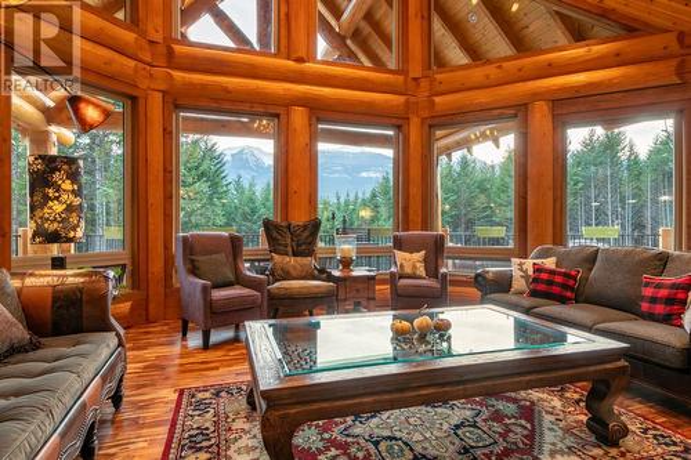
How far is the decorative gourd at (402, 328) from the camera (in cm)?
228.6
